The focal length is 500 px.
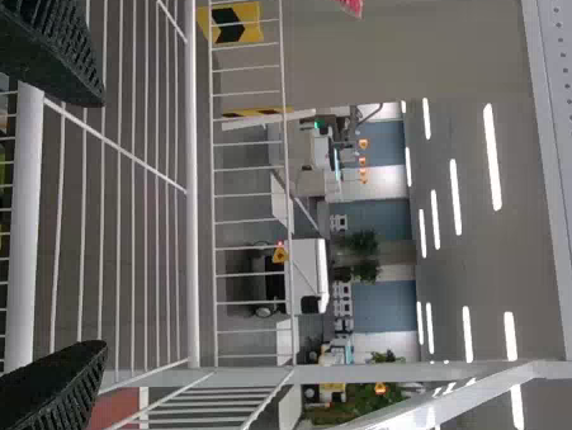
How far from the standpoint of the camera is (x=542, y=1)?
1.599ft

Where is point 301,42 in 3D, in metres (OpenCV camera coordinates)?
(0.054, -0.608, 1.764)

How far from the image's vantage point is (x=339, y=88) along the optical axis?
2.14 m

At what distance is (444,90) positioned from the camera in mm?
2190

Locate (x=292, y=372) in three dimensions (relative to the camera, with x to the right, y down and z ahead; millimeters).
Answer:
(6, 143, 452)

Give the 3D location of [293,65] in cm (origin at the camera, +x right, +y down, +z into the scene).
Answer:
(3.0, -57.8, 193.3)

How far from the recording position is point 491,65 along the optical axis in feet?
6.44

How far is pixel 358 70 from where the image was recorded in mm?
1987

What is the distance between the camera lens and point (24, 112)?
0.855ft

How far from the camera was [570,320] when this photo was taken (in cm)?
43.6

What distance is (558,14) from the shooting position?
1.586 ft

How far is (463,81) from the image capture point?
2.11 meters
